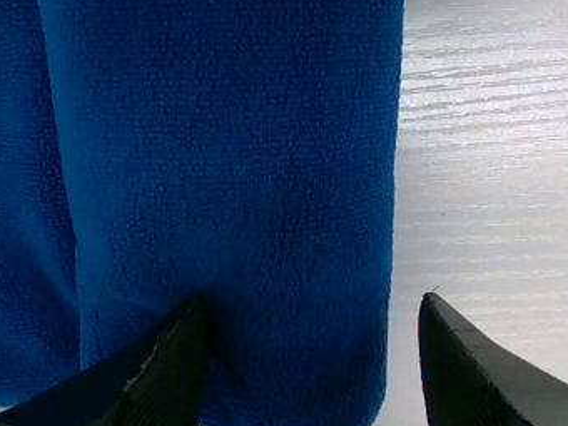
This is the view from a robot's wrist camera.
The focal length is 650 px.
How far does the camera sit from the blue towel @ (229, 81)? 5.0 inches
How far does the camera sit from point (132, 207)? 5.4 inches
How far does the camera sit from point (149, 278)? 5.5 inches
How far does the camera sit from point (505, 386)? 3.7 inches
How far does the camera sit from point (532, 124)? 6.7 inches
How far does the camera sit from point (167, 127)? 5.2 inches
